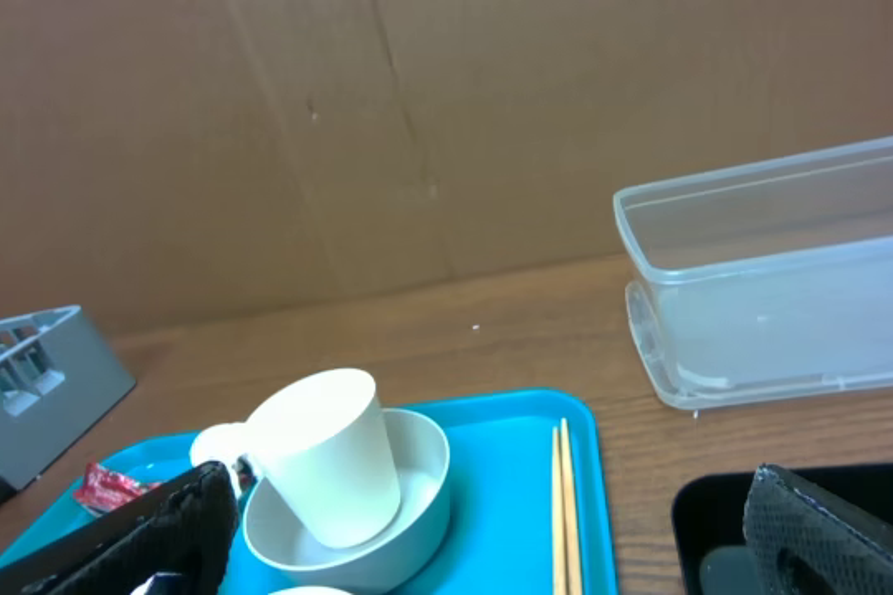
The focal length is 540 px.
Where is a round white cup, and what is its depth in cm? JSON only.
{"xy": [318, 443], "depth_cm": 27.3}
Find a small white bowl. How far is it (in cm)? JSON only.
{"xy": [366, 569], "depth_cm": 26.8}
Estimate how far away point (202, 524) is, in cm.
8.5
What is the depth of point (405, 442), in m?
0.353
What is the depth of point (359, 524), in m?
0.310
